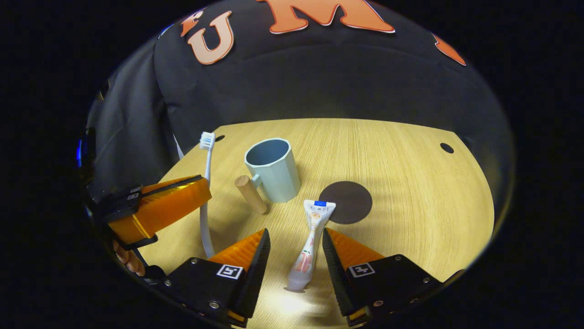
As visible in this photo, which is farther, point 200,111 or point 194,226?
point 200,111

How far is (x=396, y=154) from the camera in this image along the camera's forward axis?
0.277 metres

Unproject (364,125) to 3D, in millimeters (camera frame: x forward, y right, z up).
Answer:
(372, 206, 141)

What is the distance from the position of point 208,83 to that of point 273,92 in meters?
0.307

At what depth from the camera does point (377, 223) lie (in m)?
0.189

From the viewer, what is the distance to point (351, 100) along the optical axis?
1.144 feet

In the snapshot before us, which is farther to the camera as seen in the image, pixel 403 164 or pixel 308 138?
pixel 308 138

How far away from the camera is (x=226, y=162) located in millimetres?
403

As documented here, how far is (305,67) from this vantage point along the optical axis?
0.304 meters

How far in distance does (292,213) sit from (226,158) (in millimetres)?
297

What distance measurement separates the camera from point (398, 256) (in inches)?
2.44

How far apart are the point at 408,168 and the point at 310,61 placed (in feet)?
1.241

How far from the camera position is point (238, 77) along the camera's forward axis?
0.399m

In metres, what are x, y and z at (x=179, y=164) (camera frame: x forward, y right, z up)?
(0.497, -0.490, 0.020)

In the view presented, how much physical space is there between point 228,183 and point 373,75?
1.575 feet

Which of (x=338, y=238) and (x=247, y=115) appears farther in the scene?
(x=247, y=115)

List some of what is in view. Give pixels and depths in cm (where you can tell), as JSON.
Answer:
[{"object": "brush", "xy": [209, 164]}, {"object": "desktop", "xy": [410, 183], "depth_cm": 21.9}, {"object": "cup", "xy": [273, 169]}, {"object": "coaster", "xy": [351, 200]}]

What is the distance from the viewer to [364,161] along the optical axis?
0.944 ft
